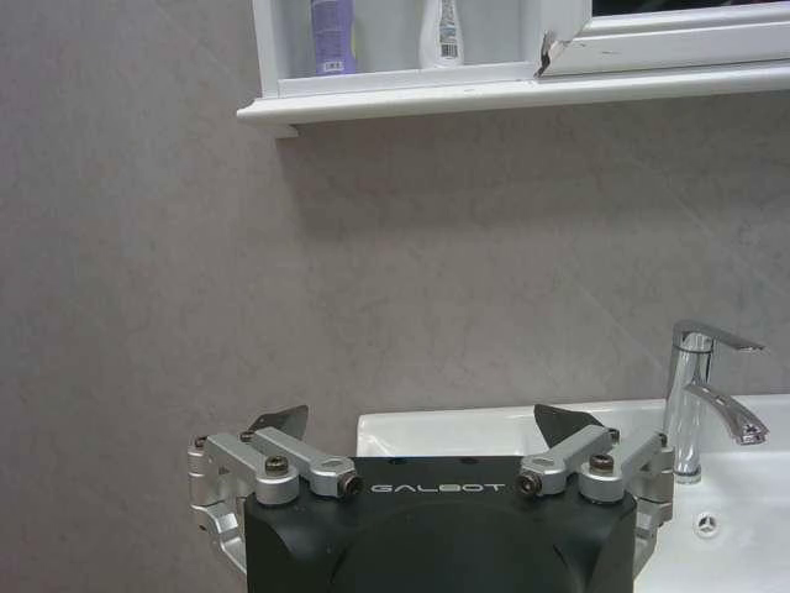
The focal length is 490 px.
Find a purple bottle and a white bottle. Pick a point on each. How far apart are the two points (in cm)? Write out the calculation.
Purple bottle: pixel (327, 56), depth: about 51.1 cm
White bottle: pixel (440, 37), depth: about 50.2 cm
Gap in the image plane: about 11.9 cm
Depth gap = 51.1 - 50.2 = 0.9 cm
Straight-line distance = sqrt(gap in the image plane^2 + depth gap^2) = sqrt(11.9^2 + 0.9^2) = 11.9 cm
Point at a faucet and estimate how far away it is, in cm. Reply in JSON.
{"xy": [695, 339], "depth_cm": 53.6}
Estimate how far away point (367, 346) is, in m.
0.647
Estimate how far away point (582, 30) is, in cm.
45.9
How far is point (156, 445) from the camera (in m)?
0.689
